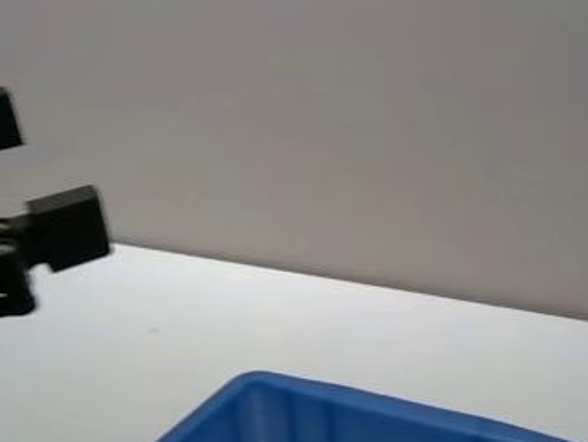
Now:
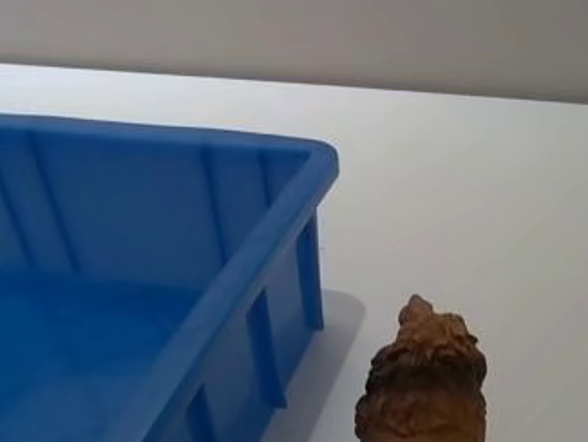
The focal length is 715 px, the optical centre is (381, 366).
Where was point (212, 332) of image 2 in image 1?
out of view
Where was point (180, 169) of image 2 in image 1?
out of view
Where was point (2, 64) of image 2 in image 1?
[262, 266]
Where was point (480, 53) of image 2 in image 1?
out of view
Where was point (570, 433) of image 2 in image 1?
out of view
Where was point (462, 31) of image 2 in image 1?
out of view
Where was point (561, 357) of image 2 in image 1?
out of view
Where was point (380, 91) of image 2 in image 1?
out of view
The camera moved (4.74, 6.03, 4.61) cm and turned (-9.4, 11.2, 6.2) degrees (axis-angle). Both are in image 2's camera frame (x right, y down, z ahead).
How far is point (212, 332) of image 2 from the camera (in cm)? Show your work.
Same point in image 1: out of view, so can't triangulate
Depth by eye ≈ 18.3 cm
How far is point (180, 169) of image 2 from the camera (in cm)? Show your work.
Same point in image 1: out of view, so can't triangulate
Depth by eye ≈ 27.4 cm
